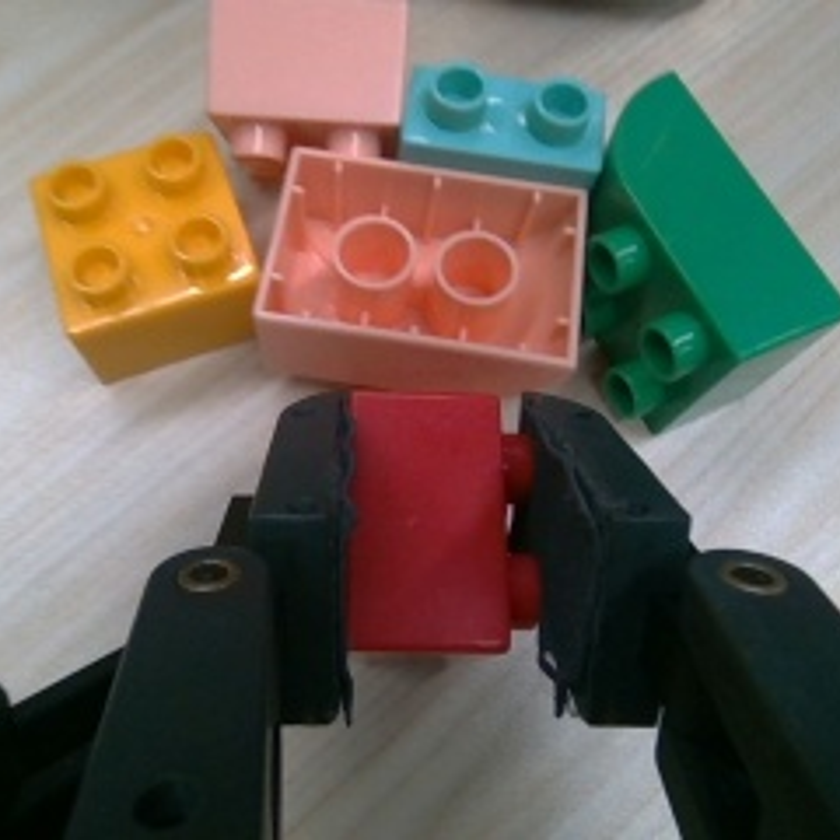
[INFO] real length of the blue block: 31mm
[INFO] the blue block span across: 16mm
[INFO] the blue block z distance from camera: 120mm
